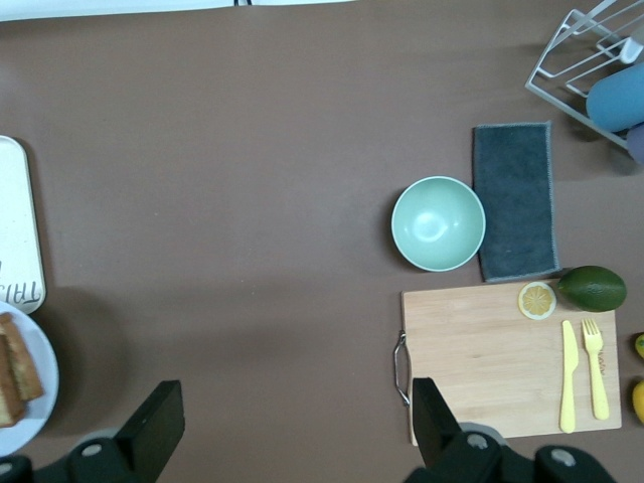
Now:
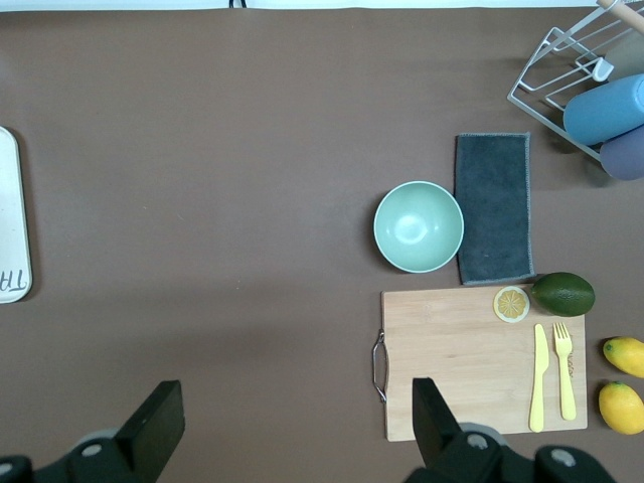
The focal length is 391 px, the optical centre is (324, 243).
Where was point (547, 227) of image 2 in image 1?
[572, 219]
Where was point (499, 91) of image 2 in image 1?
[516, 79]
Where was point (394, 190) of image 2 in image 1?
[412, 187]
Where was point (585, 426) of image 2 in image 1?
[619, 425]
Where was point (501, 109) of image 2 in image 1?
[519, 98]
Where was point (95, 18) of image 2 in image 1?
[99, 23]
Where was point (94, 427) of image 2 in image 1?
hidden
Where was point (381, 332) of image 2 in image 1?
[402, 333]
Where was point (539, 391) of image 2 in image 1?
[569, 390]
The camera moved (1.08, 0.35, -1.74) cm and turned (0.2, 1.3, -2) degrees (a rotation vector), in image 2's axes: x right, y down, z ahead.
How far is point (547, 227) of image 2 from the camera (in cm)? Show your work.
Match in image 1: (572, 219)
Lens distortion: small
Corrected for the turn = (572, 219) rotated by (-0.2, -1.3, 2) degrees = (560, 229)
Shift in x = 560 - 547 = 13 px
Pixels from centre = 560 - 324 = 236 px
Depth = (focal length × move right - pixels from centre × move ahead) / shift = (391 × 1.08 - 236 × (-1.74)) / 13 = (422.28 - (-410.64)) / 13 = 832.92 / 13 = 64.1 cm
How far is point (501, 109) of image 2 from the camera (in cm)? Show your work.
Match in image 1: (519, 98)
Lens distortion: small
Corrected for the turn = (519, 98) rotated by (-0.2, -1.3, 2) degrees = (513, 108)
Shift in x = 513 - 501 = 12 px
Pixels from centre = 513 - 324 = 189 px
Depth = (focal length × move right - pixels from centre × move ahead) / shift = (391 × 1.08 - 189 × (-1.74)) / 12 = (422.28 - (-328.86)) / 12 = 751.14 / 12 = 62.6 cm
